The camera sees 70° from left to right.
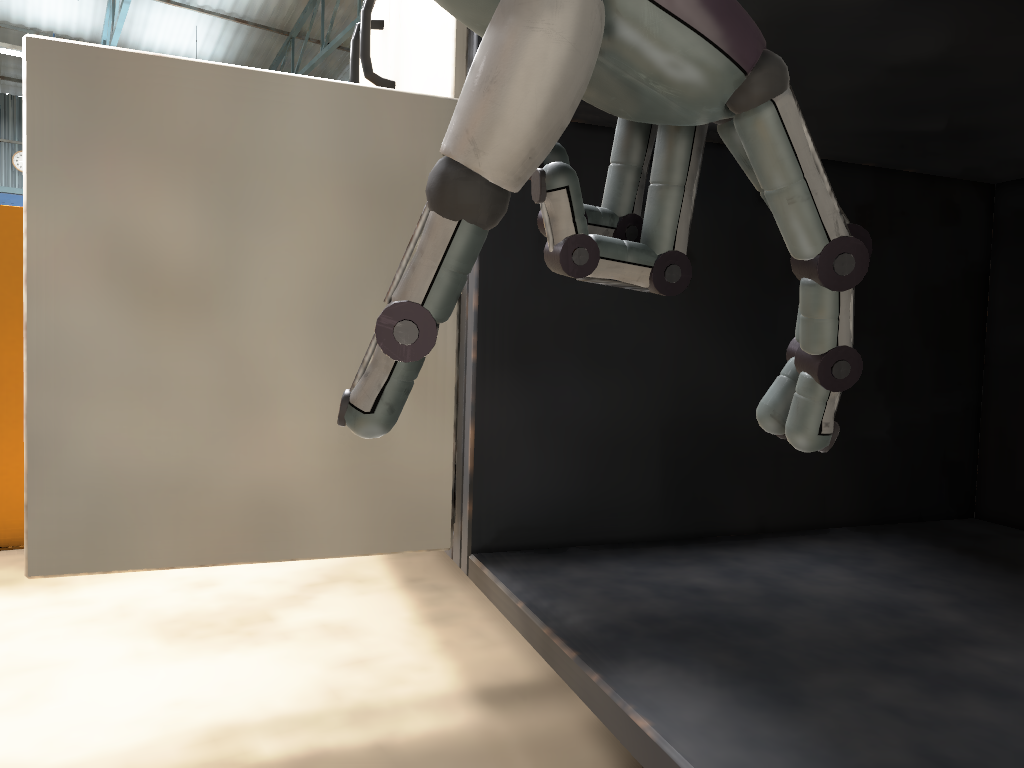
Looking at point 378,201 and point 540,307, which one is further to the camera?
point 540,307

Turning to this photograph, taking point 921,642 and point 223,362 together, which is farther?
point 223,362

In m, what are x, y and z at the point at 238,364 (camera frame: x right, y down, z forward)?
(-0.223, -0.016, 0.591)

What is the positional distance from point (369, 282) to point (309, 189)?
9.0 cm

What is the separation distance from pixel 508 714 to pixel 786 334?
484 mm

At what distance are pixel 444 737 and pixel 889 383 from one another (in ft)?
2.06

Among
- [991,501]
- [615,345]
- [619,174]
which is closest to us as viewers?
[619,174]

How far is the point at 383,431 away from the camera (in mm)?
204

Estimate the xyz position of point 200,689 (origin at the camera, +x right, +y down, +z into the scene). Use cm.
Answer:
(-28.3, 27.8, 66.0)

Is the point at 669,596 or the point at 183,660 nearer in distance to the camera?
the point at 669,596

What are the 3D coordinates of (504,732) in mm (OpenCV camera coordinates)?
(-6, 289, 602)

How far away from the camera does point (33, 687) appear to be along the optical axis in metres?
0.65

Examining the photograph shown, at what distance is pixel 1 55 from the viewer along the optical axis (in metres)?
9.15

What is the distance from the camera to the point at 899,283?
84.2cm

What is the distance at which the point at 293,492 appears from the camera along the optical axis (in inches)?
24.08

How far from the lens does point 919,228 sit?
0.85 m

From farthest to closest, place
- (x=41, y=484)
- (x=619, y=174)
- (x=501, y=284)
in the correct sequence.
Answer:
(x=501, y=284)
(x=41, y=484)
(x=619, y=174)

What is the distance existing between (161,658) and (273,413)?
0.31 metres

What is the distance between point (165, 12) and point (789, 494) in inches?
390.15

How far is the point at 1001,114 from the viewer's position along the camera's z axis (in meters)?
0.63

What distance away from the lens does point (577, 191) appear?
22.3cm

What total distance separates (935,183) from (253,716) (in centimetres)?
91.5

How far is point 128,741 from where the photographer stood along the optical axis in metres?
0.57
